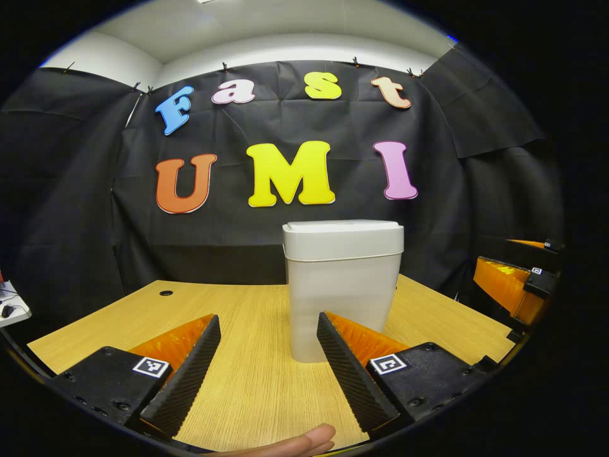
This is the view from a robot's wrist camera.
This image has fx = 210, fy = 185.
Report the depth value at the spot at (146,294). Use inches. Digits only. 20.0
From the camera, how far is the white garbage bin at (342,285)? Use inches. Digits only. 10.8
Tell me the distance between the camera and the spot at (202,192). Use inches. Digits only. 28.5
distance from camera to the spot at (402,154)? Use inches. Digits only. 31.2
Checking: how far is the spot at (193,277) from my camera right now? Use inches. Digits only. 27.8
